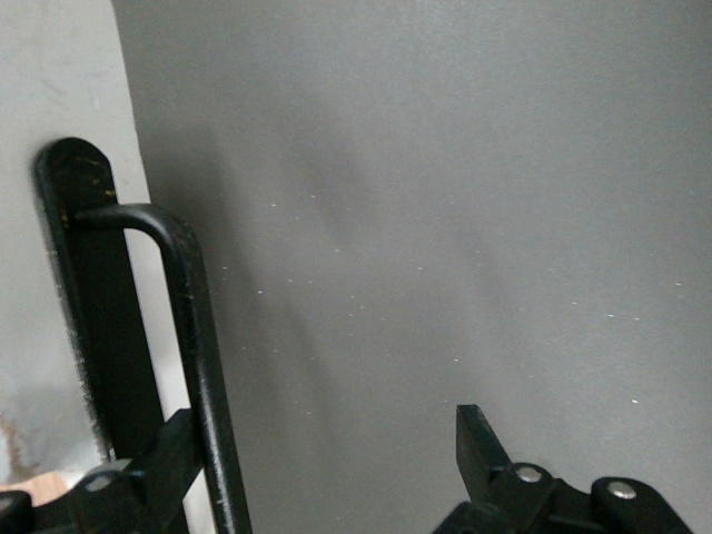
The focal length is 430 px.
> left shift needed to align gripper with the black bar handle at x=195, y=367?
Yes.
